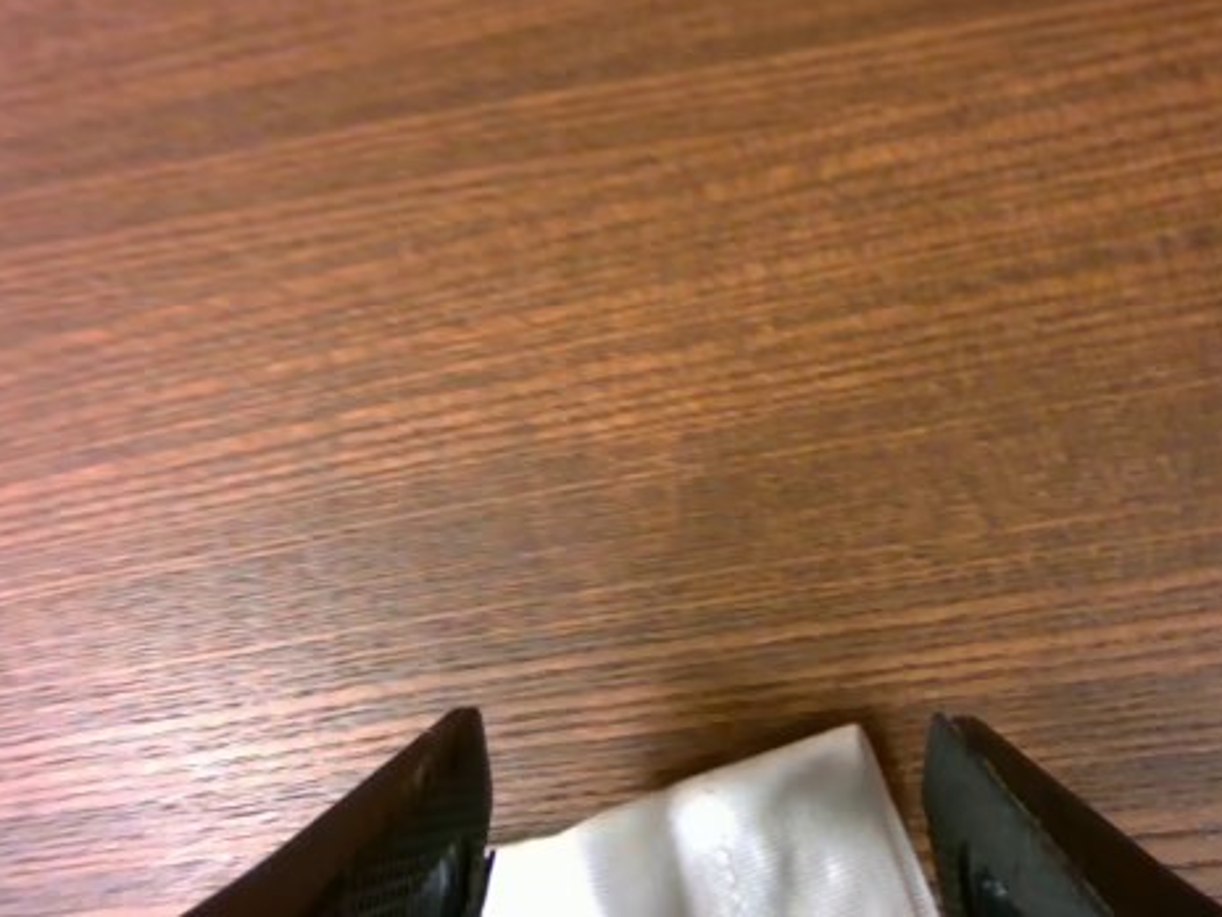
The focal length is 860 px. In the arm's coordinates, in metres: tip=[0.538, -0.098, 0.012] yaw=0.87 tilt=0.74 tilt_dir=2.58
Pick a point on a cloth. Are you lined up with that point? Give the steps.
Cloth: at (767, 839)
Going straight down, the gripper lands at: (745, 745)
Error right in the image ≈ 0.003 m
Error up in the image ≈ -0.012 m
Image right, in the arm's axes = (cos(yaw), sin(yaw)) = (cos(0.87), sin(0.87)) = (0.645, 0.764)
Image up, in the arm's axes = (-sin(yaw), cos(yaw)) = (-0.764, 0.645)
Move = error right × image right + error up × image up = 0.003 × (0.645, 0.764) + (-0.012) × (-0.764, 0.645) = (0.011, -0.005) m
Goal = tip + move = (0.538, -0.098) + (0.011, -0.005) = (0.549, -0.103) m
Distance to move = √(0.011² + (-0.005)²) = 0.012 m
Lined up (within 0.02 m)? 0.012 < 0.02, so yes
